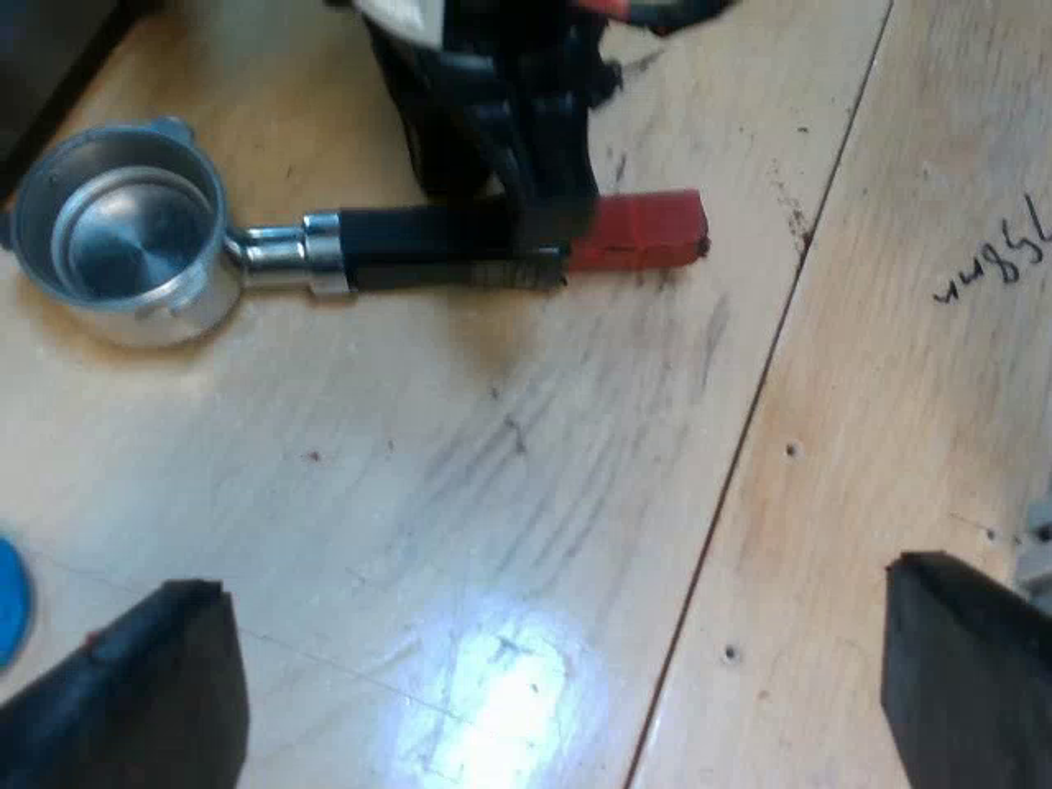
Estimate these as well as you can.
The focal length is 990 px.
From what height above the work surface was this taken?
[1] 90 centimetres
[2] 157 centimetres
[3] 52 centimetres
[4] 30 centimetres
4
